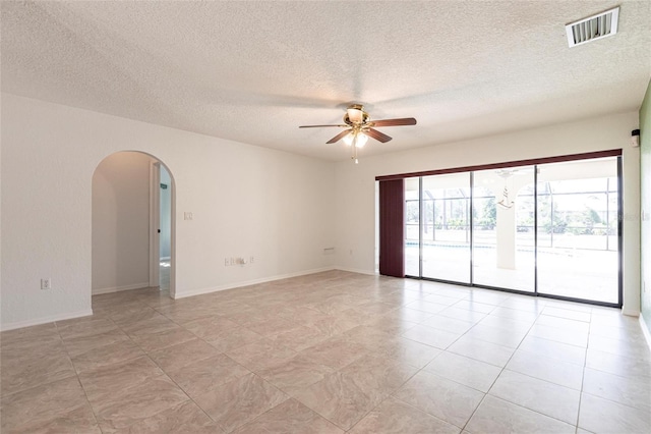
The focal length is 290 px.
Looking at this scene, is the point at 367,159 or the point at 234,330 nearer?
the point at 234,330

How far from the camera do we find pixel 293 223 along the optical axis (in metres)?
6.65

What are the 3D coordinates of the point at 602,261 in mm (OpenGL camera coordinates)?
(6079, -970, -6367)

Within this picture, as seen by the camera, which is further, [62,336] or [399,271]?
[399,271]

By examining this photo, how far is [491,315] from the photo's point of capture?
3.92 meters

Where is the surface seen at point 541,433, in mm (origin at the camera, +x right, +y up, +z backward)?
(1295, -1295, -1739)

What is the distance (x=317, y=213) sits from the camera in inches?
284

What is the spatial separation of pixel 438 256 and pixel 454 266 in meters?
0.99

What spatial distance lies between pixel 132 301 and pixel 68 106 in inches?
115

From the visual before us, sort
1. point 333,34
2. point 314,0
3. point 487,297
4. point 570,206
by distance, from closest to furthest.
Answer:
point 314,0, point 333,34, point 487,297, point 570,206

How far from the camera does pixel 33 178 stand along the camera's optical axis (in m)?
3.55

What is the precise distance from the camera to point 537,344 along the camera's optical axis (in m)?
2.99

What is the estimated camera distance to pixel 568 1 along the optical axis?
76.6 inches

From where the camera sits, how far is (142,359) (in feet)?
8.86

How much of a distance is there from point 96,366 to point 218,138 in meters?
3.87

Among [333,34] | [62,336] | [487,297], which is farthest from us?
[487,297]

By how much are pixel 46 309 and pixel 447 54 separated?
536cm

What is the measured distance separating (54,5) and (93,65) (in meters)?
0.85

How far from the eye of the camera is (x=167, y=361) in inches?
105

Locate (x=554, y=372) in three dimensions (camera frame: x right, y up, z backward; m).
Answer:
(1.94, -1.31, -2.45)

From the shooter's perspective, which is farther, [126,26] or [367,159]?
[367,159]

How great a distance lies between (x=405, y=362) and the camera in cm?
263

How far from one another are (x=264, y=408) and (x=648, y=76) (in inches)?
187
